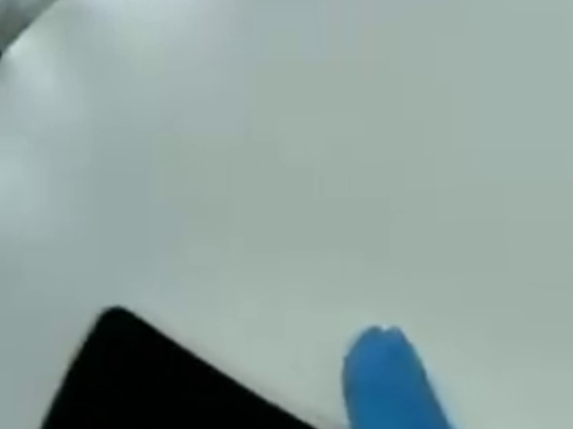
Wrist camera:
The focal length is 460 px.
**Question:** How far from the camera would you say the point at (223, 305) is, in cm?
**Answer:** ~18.1 cm

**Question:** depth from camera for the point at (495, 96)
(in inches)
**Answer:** ~7.7 in

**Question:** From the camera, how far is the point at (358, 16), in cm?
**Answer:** ~27.1 cm

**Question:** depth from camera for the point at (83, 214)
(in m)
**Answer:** ~0.256 m

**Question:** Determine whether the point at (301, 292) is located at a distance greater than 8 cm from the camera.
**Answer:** Yep

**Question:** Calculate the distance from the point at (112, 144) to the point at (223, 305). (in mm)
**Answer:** ~162 mm

